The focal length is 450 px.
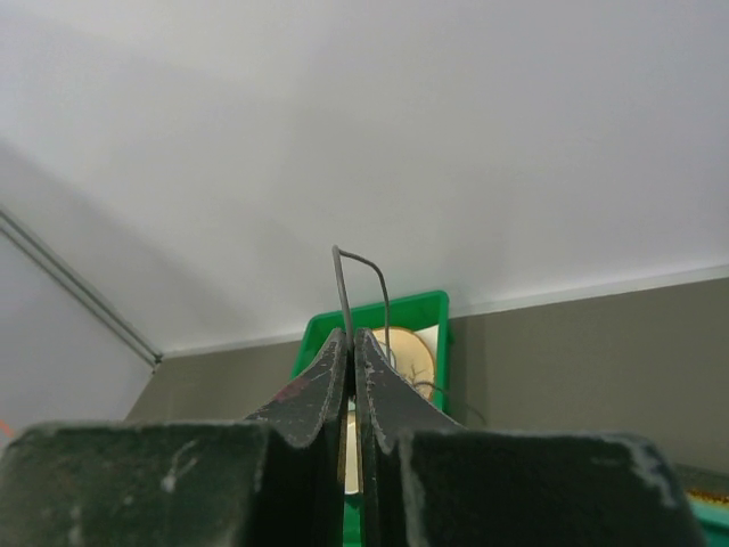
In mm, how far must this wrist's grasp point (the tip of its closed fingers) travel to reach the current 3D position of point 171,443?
117

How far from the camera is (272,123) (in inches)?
23.70

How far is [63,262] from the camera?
2.932ft

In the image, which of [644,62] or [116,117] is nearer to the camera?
[644,62]

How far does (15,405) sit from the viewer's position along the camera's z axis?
2.613 feet

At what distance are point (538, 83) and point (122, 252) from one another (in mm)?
758

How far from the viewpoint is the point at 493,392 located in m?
0.59

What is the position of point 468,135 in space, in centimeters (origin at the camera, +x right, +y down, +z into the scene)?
(13.1, -17.8, 55.8)

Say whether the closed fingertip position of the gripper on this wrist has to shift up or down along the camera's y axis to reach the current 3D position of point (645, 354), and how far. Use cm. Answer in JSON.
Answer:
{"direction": "down", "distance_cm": 7.5}

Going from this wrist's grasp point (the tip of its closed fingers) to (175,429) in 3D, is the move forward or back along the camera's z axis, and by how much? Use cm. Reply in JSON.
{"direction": "back", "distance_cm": 11.5}

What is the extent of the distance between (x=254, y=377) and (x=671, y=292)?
2.221 feet

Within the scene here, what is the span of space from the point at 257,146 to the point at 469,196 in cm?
30.5

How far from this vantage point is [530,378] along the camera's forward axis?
1.920 feet

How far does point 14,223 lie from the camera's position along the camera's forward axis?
0.83 metres

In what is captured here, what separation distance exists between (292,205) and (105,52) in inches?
12.40

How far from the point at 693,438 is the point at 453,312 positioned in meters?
0.36

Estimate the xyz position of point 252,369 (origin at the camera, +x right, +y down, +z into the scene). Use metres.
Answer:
(-0.212, 0.175, 0.843)

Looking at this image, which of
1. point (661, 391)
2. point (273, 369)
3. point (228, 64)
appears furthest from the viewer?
point (273, 369)

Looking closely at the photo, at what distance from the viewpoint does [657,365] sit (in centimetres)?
52.7

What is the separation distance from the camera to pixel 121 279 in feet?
2.94

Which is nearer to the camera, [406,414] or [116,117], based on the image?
[406,414]

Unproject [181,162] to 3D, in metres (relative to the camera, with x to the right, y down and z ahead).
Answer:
(-0.278, -0.175, 0.676)

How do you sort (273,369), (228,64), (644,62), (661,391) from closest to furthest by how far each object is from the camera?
(644,62)
(661,391)
(228,64)
(273,369)

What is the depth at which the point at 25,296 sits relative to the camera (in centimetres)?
84.2

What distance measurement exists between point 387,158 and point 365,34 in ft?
0.51

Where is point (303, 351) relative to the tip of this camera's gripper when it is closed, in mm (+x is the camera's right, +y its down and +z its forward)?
(-95, 100, 575)

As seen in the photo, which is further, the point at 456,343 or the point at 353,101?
the point at 456,343
